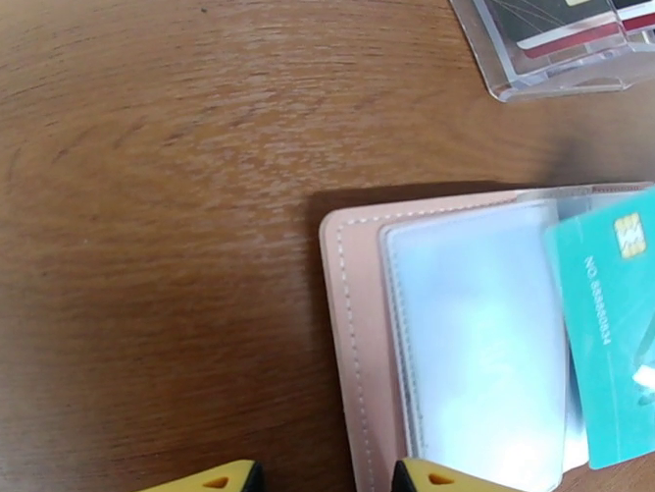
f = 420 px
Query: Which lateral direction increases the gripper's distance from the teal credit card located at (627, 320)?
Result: Left.
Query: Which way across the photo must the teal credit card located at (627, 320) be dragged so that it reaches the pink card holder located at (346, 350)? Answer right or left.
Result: Left.
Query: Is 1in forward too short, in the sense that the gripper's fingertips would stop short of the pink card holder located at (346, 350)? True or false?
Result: False.
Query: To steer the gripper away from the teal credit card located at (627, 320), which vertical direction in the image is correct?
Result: Down.
